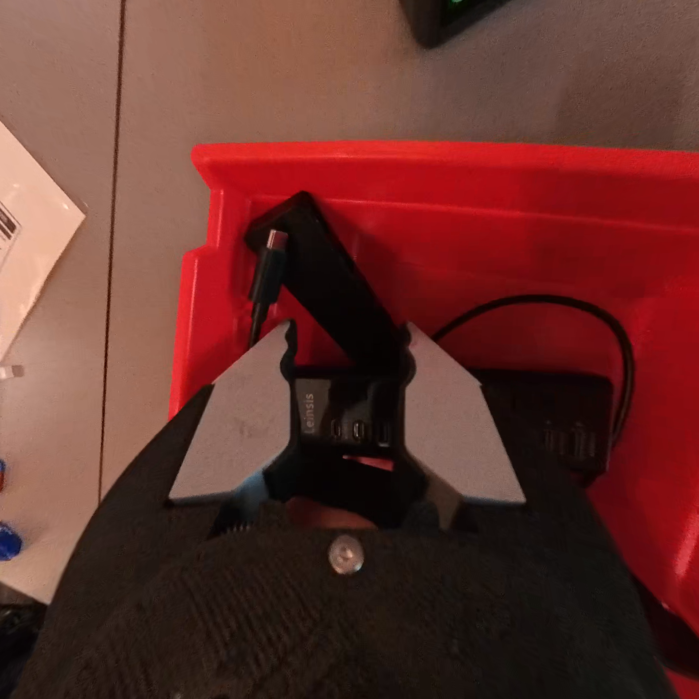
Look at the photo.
What is the distance between the camera and the point at (110, 464)? Give it in millimeters. approximately 257 mm
What's the range from the camera to the point at (177, 376)? Give it in millimeters. approximately 108 mm
Determine the distance from the point at (226, 351) to the point at (458, 288). Give it in millimeters. approximately 131 mm
Estimate the camera's range to the point at (30, 587). Give it in millimeters. approximately 299 mm
How much distance separates the camera from the point at (458, 288)? Give it in millimeters. approximately 172 mm
